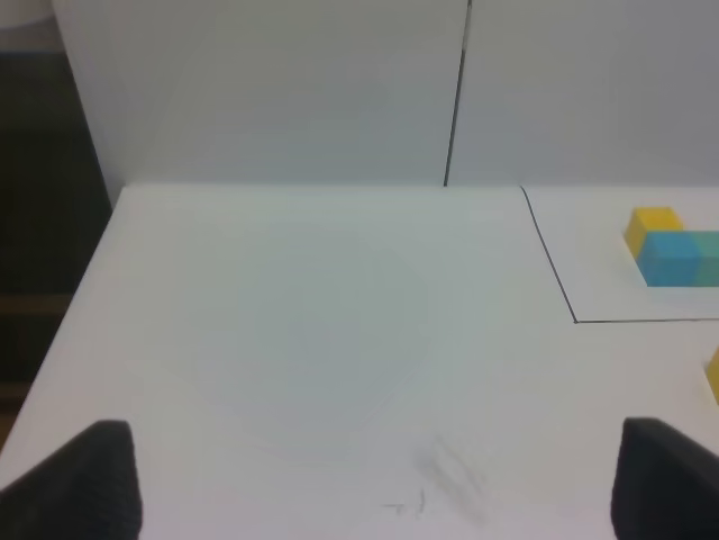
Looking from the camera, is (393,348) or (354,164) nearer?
(393,348)

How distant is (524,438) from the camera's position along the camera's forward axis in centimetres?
52.4

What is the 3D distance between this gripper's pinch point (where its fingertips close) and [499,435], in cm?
42.5

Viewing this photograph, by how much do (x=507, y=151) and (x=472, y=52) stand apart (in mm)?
126

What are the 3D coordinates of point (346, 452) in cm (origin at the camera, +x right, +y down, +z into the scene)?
(-1.4, 13.4, 51.5)

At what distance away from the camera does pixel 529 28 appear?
2.176 feet

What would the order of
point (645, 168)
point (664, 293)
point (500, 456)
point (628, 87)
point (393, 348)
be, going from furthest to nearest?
point (645, 168)
point (628, 87)
point (664, 293)
point (393, 348)
point (500, 456)

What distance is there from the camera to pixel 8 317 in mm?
1032

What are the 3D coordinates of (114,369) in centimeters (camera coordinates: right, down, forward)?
(-21.1, 8.0, 57.5)

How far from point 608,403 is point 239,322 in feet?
1.048

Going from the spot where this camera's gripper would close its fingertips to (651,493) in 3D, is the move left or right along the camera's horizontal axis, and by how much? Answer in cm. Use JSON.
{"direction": "right", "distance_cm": 4.2}

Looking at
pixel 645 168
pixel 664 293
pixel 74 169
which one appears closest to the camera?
pixel 664 293

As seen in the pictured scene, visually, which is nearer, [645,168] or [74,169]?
[645,168]

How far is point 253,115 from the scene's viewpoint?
72.5 centimetres

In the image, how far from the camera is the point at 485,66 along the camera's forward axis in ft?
2.262

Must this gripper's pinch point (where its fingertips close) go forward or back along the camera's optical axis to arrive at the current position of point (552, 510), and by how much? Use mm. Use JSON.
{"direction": "forward", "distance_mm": 358}

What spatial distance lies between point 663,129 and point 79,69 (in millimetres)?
612

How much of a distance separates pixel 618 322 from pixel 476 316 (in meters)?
0.126

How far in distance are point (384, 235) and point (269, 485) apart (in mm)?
297

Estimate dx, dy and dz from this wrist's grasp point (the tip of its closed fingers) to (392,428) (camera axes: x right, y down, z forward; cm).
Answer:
(1.8, 8.9, 40.7)

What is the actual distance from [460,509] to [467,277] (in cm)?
24.0

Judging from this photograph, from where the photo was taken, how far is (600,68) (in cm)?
69.3

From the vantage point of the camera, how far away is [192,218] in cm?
72.5

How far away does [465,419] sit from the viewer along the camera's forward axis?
0.537 m

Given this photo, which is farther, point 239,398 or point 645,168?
point 645,168

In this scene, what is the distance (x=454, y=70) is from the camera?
2.267ft

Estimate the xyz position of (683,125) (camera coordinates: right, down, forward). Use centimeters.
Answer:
(34.1, -16.0, 73.9)
